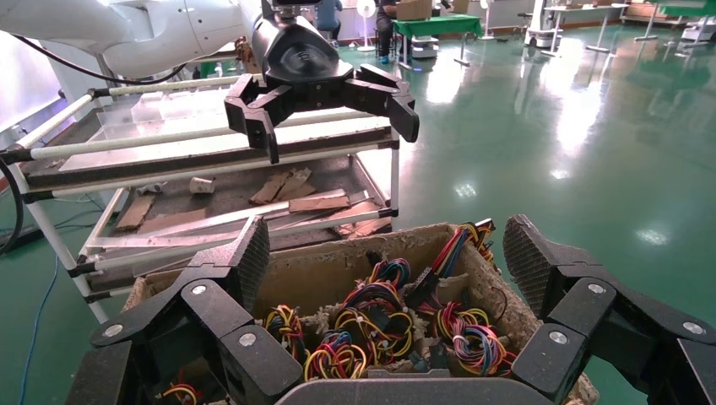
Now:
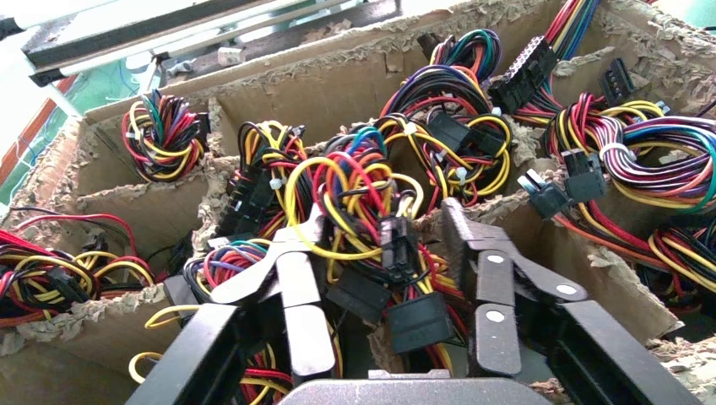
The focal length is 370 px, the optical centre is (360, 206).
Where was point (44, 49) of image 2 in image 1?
[45, 174]
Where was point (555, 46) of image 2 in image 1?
[439, 270]
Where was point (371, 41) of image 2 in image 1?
[339, 250]
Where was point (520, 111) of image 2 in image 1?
[419, 307]
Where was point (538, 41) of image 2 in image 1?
[428, 270]
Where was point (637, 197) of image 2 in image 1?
[464, 366]
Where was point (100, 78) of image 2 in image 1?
hidden
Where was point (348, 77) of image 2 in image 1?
[322, 268]
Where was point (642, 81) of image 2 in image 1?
[480, 295]
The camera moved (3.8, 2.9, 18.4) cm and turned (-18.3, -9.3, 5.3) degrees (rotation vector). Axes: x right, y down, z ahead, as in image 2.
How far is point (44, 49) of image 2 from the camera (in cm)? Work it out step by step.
In image 1: (45, 174)
Lens distortion: small
Without the rotation = (45, 174) rotated by (18.3, 9.3, -5.3) degrees = (114, 85)
Shift in x = 114 − 44 = 70 px
Pixels from centre = 114 − 360 = -246 px
Depth = (focal length × move right − pixels from centre × move ahead) / shift = (370 × 3.8 − (-246) × 18.4) / 70 = (1406 − (-4526.4)) / 70 = 5932.4 / 70 = 84.7 cm
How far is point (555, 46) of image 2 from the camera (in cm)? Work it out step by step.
In image 1: (439, 270)
Lens distortion: small
Without the rotation = (439, 270) rotated by (18.3, 9.3, -5.3) degrees = (505, 140)
Shift in y = 140 − 46 = 94 px
Pixels from centre = 140 − 206 = -66 px
Depth = (focal length × move down − pixels from centre × move ahead) / shift = (370 × 2.9 − (-66) × 18.4) / 94 = (1073 − (-1214.4)) / 94 = 2287.4 / 94 = 24.3 cm
